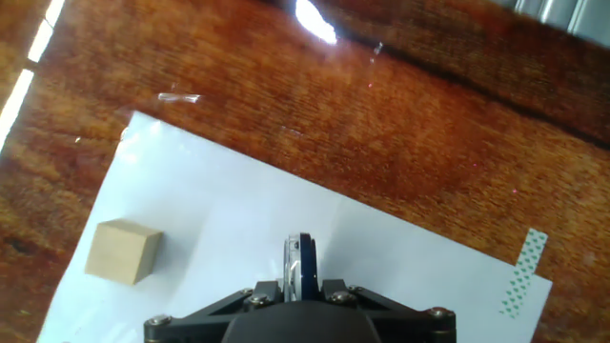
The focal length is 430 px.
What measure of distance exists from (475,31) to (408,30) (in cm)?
4.5

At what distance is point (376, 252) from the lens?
28.6 centimetres

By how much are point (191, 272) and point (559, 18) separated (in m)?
0.30

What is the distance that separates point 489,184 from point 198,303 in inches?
8.18

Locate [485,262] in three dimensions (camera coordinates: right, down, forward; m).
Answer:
(0.118, 0.063, 0.287)

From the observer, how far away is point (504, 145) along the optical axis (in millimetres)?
289

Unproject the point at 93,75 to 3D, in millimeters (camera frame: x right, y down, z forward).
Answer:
(-140, -61, 284)

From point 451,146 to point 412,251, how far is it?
0.245 ft

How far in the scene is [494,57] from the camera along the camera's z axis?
0.29 meters

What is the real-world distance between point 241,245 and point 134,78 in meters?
0.13

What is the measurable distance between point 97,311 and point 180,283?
2.20 inches

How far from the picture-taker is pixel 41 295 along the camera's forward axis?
28.1cm

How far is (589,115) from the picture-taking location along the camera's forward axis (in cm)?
29.1

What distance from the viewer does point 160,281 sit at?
0.28m

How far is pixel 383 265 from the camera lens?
0.939 feet

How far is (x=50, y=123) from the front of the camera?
28.3 centimetres

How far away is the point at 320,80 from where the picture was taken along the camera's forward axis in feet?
0.94

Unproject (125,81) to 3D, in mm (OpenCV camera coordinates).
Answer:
(-120, -57, 285)
